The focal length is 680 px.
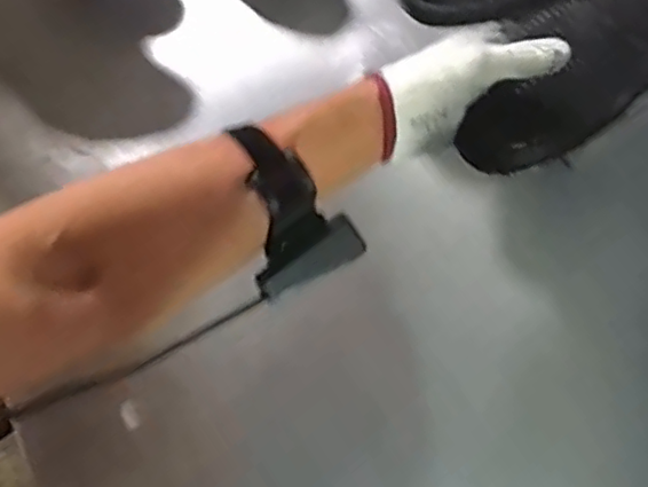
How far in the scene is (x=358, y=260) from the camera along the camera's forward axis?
28.36 inches

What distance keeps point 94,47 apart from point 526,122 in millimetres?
512

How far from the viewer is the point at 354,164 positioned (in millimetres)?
479

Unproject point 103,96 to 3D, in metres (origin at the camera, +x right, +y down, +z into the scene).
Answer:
(-0.238, -0.165, 0.792)

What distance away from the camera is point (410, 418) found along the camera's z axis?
2.256 ft

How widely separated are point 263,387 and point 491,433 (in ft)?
0.728

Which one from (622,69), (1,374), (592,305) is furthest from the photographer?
(592,305)

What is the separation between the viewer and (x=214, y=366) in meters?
0.705

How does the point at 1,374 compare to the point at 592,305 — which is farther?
the point at 592,305

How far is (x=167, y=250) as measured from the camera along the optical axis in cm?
41.0

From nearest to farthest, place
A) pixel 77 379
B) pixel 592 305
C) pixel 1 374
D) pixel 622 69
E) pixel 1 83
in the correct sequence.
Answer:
1. pixel 1 374
2. pixel 77 379
3. pixel 622 69
4. pixel 592 305
5. pixel 1 83

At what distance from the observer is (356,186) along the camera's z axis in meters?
0.701

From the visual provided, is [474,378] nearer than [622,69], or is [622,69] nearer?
[622,69]

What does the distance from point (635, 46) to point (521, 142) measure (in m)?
0.122

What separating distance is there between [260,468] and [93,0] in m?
0.526

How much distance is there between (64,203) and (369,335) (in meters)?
0.391

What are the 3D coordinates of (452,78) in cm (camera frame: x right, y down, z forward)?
(9.0, -11.4, 45.8)

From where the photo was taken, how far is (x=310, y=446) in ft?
2.279

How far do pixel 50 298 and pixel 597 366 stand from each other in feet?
1.572

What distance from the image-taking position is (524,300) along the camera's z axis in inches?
26.79

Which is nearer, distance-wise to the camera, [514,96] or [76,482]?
[514,96]

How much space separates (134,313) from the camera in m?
0.411

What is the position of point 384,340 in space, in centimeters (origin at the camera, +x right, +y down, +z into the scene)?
(6.4, 9.5, 71.0)
